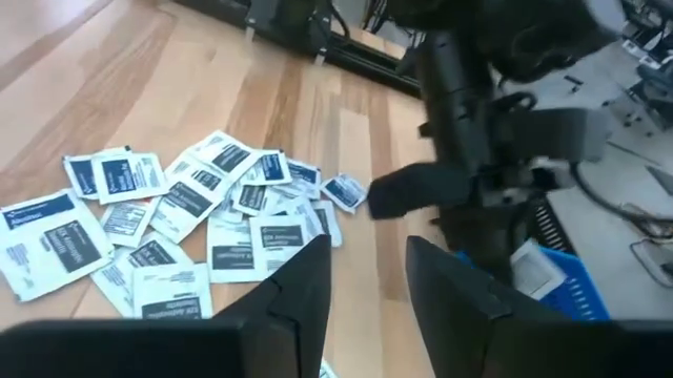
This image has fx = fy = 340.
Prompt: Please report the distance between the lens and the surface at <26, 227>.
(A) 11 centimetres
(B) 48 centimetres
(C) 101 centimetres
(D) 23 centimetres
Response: D

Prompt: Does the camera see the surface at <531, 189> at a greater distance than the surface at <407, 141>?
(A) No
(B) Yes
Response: A

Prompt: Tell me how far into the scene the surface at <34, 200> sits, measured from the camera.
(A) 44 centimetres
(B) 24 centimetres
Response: B

